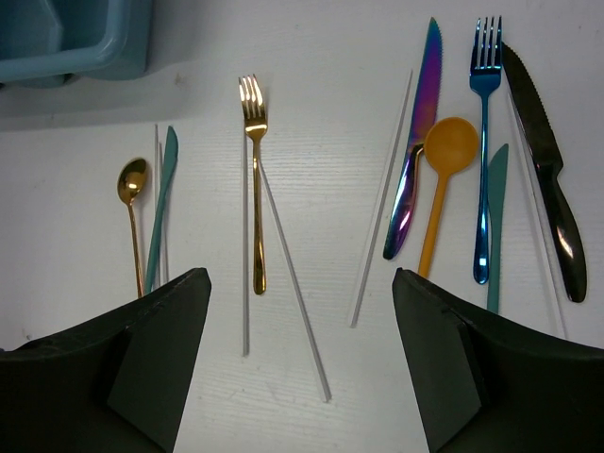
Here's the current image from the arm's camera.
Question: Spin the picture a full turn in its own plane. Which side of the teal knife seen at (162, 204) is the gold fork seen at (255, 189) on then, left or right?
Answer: right

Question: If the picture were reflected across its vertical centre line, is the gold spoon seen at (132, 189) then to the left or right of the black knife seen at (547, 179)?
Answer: right

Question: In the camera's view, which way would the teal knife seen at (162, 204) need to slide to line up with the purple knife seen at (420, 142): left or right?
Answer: right

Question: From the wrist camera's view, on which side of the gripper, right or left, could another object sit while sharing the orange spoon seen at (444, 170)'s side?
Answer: right

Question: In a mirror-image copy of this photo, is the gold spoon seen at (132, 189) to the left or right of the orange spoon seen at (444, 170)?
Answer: right

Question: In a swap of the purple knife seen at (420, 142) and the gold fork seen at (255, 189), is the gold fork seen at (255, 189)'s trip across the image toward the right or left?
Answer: right

